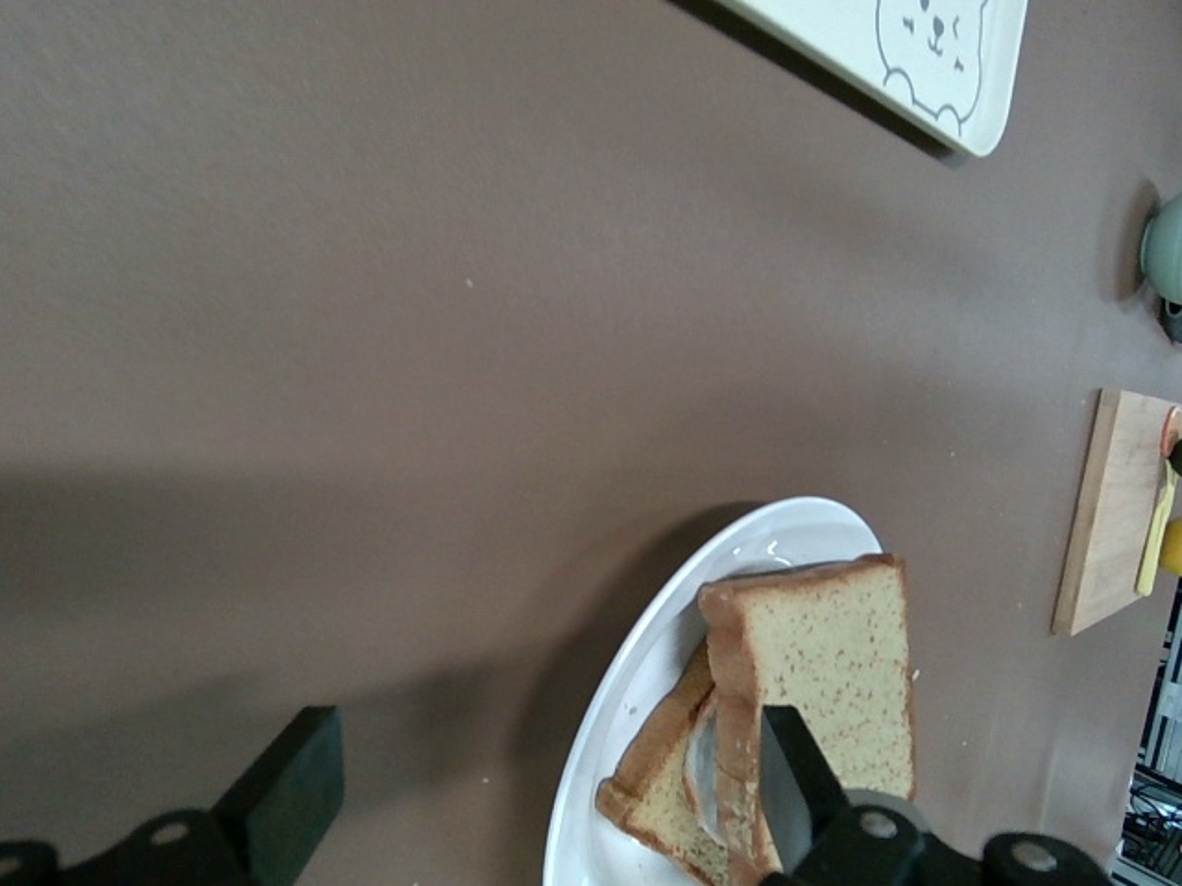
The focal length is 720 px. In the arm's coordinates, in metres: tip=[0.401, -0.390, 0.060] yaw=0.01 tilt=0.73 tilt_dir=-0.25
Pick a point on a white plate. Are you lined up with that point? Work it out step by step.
White plate: at (798, 530)
Where the gripper would land if it went straight down: (418, 621)
Error right in the picture: about 0.152 m
Error up in the picture: about -0.004 m
Picture right, in the arm's axes = (cos(yaw), sin(yaw)) = (cos(0.01), sin(0.01)) = (1.000, 0.010)
Picture up, in the arm's axes = (-sin(yaw), cos(yaw)) = (-0.010, 1.000)
Move = error right * picture right + error up * picture up = 0.152 * (1.000, 0.010) + (-0.004) * (-0.010, 1.000) = (0.152, -0.002) m
Target = tip + move = (0.401, -0.390) + (0.152, -0.002) = (0.553, -0.392) m
Distance to move = sqrt(0.152^2 + (-0.002)^2) = 0.152 m
Lined up (within 0.02 m)? 0.152 >= 0.02, so no
